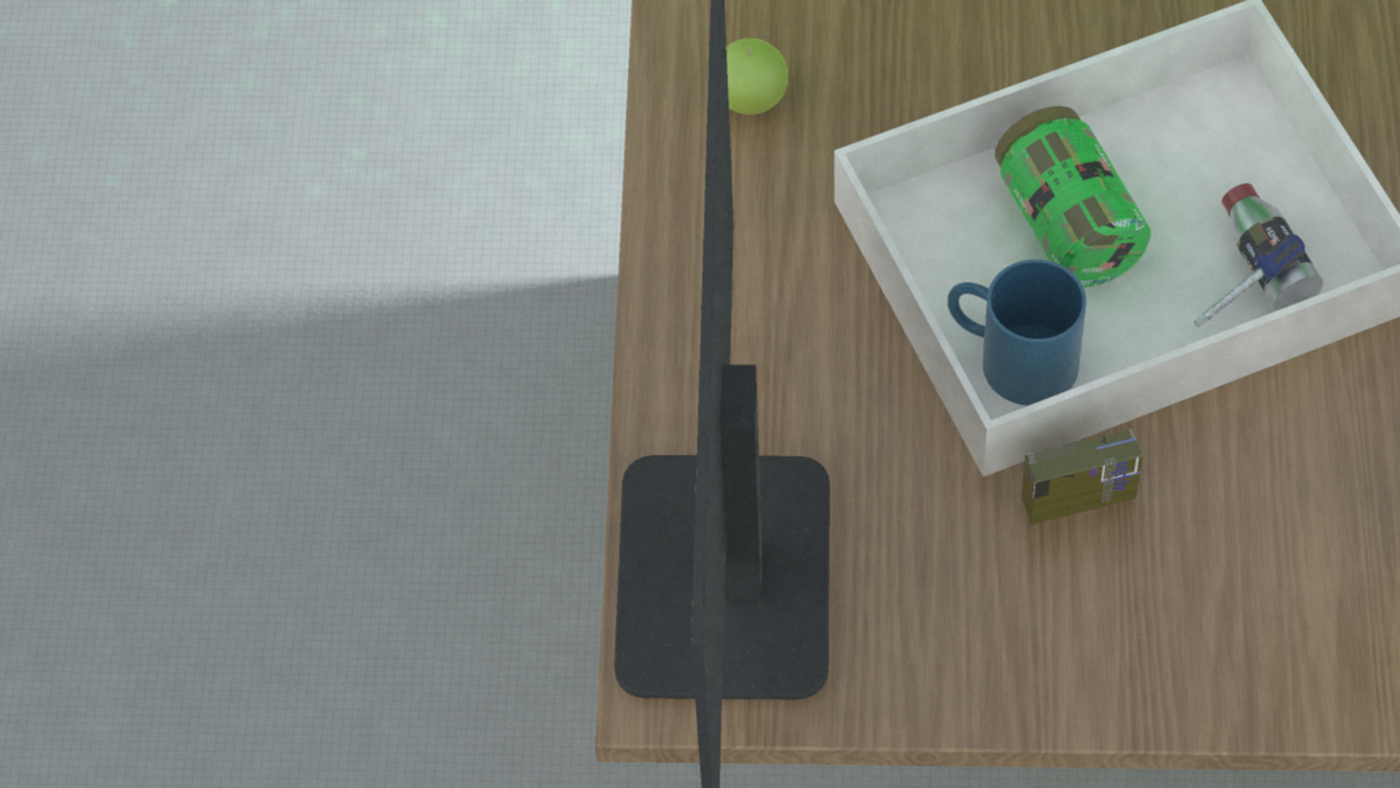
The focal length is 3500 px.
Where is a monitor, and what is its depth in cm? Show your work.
Location: (736, 528)
Edge pixels: (720, 760), (726, 53)
Size in pixels = √((726 - 720)² + (760 - 53)²) = 707 px
True size ≈ 54.2 cm
Depth = focal length · true size / size in pixels = 3500 · 54.2 / 707 = 268.3 cm
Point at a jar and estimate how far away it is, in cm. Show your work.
Location: (1072, 195)
Edge pixels: (1024, 117), (1118, 276)
Size in pixels = √((1118 - 1024)² + (276 - 117)²) = 185 px
True size ≈ 15.6 cm
Depth = focal length · true size / size in pixels = 3500 · 15.6 / 185 = 295.1 cm
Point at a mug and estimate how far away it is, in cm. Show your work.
Location: (1028, 329)
Edge pixels: (1004, 268), (1052, 395)
Size in pixels = √((1052 - 1004)² + (395 - 268)²) = 136 px
True size ≈ 11.3 cm
Depth = focal length · true size / size in pixels = 3500 · 11.3 / 136 = 290.8 cm
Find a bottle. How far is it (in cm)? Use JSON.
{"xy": [1262, 234], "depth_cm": 292.3}
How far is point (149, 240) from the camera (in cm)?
388.9
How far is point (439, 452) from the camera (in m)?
3.73
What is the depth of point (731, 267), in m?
2.85
